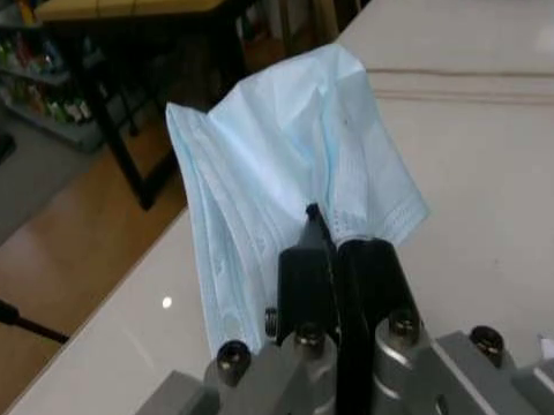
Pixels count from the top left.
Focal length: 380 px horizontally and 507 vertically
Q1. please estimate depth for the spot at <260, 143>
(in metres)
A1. 0.156 m

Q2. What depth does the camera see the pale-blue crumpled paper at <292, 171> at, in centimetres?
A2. 14.9 cm

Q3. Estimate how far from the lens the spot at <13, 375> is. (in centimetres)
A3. 145.6 cm

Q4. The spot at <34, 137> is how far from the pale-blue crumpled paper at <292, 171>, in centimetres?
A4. 334.7 cm

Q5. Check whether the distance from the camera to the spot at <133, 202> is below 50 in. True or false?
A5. false

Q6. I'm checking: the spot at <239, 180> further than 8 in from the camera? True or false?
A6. false

